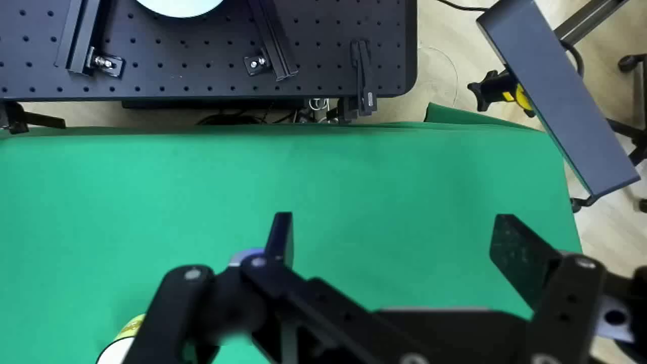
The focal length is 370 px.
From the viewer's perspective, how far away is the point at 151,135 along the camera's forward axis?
534 millimetres

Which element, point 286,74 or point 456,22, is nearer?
point 286,74

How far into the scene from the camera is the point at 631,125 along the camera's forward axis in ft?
5.262

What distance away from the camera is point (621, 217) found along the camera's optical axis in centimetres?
166.4

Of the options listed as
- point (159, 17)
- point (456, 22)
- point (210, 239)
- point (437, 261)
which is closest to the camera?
point (159, 17)

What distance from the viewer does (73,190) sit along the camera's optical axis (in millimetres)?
522

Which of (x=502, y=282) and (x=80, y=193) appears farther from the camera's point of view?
(x=502, y=282)

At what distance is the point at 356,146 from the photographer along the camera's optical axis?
0.585 metres

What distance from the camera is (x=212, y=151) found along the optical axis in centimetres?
54.9

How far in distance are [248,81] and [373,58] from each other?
0.601 ft

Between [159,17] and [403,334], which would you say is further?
[159,17]

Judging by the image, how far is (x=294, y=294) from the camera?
0.300 ft

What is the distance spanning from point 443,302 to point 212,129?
491 mm

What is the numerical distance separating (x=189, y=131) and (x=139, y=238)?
17.5cm

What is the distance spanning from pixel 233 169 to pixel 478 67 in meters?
1.151

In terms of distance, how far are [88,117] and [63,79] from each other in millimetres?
681

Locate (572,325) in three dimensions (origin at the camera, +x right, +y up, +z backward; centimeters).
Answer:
(5.4, -3.1, -8.2)

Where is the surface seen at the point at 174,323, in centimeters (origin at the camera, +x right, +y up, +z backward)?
(-3.6, -3.3, -8.7)

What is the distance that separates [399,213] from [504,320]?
20.90 inches

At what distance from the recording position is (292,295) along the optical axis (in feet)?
0.299

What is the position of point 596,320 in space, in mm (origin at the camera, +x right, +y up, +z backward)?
(62, -31, -85)

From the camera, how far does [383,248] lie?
62.2 cm

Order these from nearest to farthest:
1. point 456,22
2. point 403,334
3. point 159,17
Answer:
point 403,334
point 159,17
point 456,22
